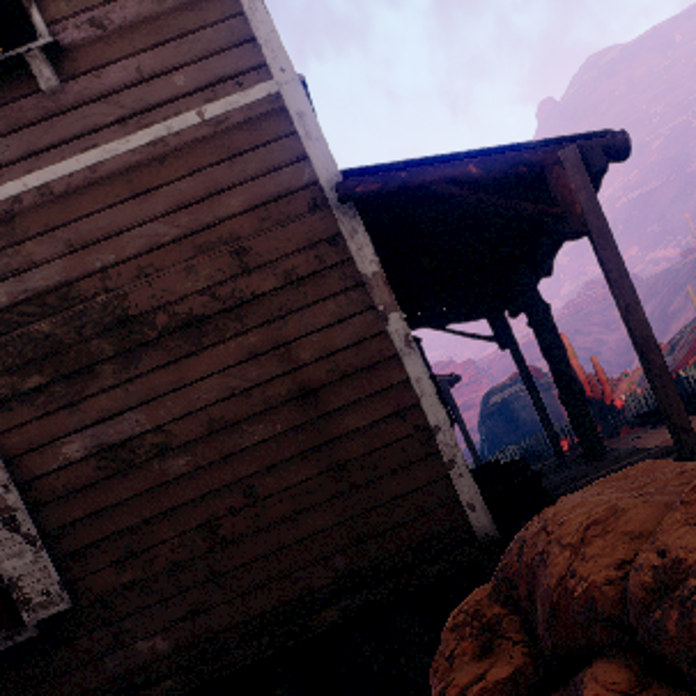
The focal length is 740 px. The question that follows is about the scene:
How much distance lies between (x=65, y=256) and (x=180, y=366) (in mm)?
1208

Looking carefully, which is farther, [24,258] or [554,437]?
[554,437]

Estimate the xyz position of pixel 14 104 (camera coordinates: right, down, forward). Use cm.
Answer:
(-245, -177, 681)

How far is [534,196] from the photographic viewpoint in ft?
23.5

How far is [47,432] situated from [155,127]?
8.36 feet

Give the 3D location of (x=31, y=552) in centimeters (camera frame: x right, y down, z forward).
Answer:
(-243, 166, 620)

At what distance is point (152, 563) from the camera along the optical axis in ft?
20.1

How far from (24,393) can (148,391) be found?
941 mm

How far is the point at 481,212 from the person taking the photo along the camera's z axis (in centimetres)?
720

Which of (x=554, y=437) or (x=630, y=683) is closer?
(x=630, y=683)

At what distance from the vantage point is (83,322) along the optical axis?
6.48 metres

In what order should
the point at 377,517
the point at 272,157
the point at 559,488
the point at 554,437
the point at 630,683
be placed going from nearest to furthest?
the point at 630,683 < the point at 377,517 < the point at 272,157 < the point at 559,488 < the point at 554,437

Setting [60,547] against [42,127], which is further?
[42,127]

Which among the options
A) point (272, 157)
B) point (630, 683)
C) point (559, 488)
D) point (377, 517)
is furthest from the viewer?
point (559, 488)

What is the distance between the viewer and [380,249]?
27.3ft

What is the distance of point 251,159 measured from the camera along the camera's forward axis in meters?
6.55

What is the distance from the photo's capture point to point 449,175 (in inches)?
243

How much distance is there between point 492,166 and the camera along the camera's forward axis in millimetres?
6156

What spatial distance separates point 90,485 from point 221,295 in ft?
6.04

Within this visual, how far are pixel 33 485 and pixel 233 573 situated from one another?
1684mm

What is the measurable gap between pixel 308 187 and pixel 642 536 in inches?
182

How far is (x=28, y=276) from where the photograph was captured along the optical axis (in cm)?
660

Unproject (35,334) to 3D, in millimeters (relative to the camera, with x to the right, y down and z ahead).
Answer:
(-2354, -24, 6503)
